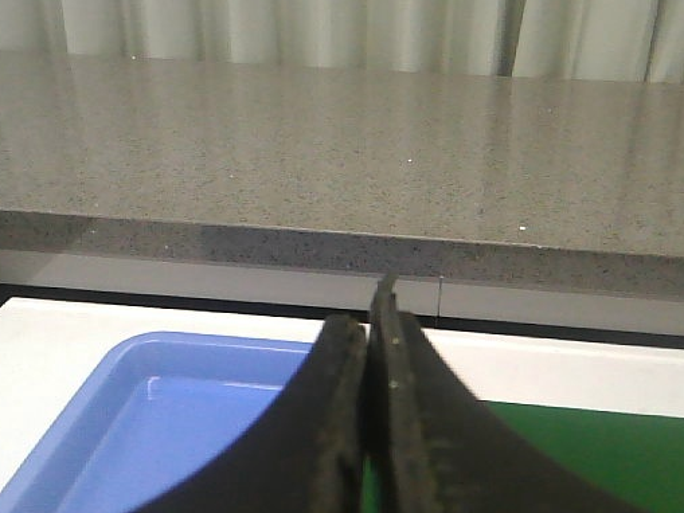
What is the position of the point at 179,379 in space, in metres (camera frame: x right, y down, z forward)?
(-0.133, 0.100, 0.559)

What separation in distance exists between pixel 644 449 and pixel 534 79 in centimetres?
81.9

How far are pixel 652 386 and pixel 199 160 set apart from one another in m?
0.51

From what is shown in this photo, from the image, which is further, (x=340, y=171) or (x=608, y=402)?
(x=340, y=171)

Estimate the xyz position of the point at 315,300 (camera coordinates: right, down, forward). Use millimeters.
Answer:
(-26, 42, 642)

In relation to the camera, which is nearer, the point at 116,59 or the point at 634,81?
the point at 634,81

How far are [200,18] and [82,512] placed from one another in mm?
926

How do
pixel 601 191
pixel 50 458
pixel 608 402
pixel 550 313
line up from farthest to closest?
pixel 601 191 > pixel 550 313 > pixel 608 402 > pixel 50 458

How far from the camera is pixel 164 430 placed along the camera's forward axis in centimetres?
51.3

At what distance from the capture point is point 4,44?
3.994 feet

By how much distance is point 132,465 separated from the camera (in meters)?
0.48

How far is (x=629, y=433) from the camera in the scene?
41.5cm

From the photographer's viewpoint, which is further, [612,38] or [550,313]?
[612,38]

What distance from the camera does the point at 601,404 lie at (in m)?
0.54

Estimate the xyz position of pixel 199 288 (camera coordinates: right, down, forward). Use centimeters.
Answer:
(-13.8, 3.0, 65.3)

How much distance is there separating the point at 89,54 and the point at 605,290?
3.305 ft

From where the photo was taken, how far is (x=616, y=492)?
0.38 m

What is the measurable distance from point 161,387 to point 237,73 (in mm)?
691

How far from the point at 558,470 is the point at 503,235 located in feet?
1.76

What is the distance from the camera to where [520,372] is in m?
0.57

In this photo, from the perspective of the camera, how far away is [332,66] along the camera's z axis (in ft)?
3.71

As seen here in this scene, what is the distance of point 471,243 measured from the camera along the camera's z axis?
22.80 inches

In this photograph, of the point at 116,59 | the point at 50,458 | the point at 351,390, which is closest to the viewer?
the point at 351,390
